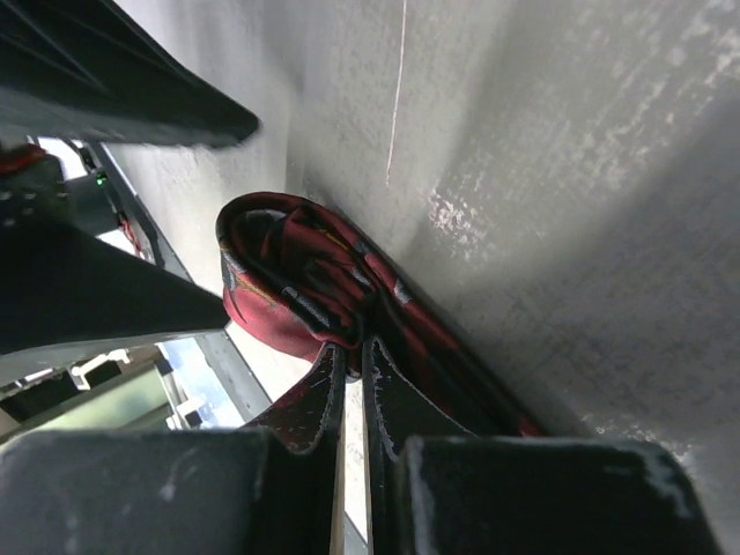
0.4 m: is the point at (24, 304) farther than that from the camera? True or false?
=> False.
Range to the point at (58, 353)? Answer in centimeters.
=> 15.8 cm.
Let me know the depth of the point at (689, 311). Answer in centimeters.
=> 7.3 cm.
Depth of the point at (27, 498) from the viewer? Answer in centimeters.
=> 3.1 cm.
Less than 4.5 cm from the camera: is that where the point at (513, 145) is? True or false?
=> False.
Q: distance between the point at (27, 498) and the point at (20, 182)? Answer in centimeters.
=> 17.2 cm.
